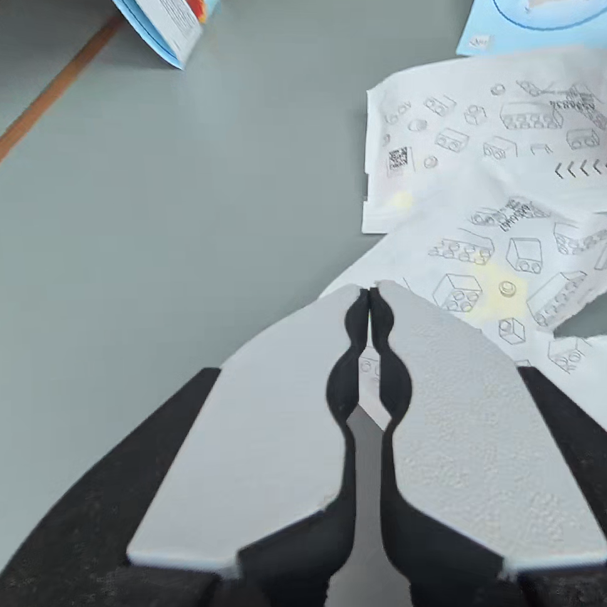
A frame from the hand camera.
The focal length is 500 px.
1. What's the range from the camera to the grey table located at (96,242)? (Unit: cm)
Somewhere near 31.2 cm.
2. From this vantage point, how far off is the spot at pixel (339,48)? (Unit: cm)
36.4 cm from the camera.
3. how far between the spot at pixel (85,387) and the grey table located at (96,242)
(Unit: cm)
My estimate is 9.7 cm.
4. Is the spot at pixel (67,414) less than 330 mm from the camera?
yes
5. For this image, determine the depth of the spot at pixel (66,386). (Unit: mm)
Its depth is about 256 mm.
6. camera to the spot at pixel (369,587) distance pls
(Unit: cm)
Somewhere near 16.7 cm.
